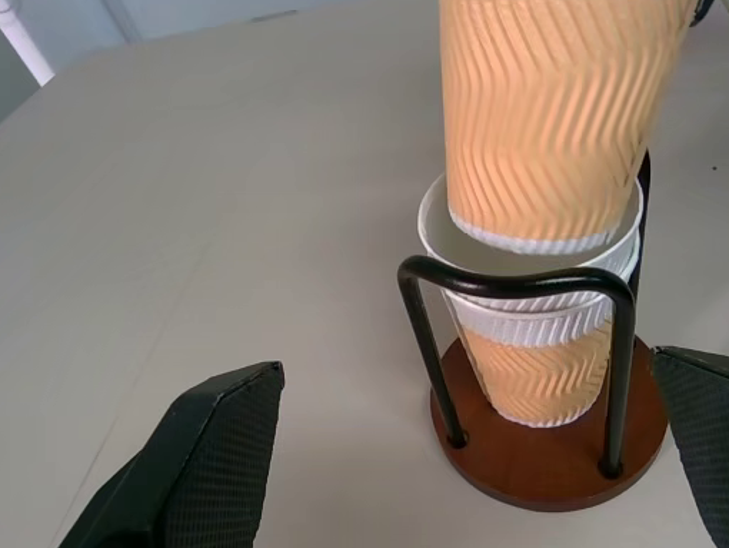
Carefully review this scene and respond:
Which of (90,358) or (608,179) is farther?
(90,358)

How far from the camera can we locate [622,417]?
18.3 cm

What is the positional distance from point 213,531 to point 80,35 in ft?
3.300

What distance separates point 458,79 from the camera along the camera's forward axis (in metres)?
0.146

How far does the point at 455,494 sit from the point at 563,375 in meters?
0.072

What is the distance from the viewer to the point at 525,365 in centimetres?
19.2

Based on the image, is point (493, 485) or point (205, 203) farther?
point (205, 203)

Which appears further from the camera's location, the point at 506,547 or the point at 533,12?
the point at 506,547

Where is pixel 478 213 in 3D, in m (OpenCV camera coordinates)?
(0.034, -0.018, 0.169)

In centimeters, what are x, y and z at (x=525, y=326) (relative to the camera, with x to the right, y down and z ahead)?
(5.0, 1.7, 17.2)

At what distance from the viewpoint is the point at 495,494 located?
0.713ft

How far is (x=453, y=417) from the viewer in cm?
22.0

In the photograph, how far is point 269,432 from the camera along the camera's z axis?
0.319 feet

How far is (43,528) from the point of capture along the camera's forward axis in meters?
0.269

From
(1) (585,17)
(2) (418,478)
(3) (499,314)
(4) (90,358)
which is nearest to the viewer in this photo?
(1) (585,17)

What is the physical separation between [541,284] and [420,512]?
0.423 feet

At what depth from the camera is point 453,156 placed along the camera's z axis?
16.6 centimetres

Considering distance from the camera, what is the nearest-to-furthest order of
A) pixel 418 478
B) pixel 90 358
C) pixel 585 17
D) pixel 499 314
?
pixel 585 17, pixel 499 314, pixel 418 478, pixel 90 358

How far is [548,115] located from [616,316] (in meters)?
0.057

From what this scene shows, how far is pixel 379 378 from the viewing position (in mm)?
271

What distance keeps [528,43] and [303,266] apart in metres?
0.235

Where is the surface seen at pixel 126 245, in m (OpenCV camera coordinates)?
(-0.171, -0.020, 0.416)

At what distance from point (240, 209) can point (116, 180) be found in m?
0.153
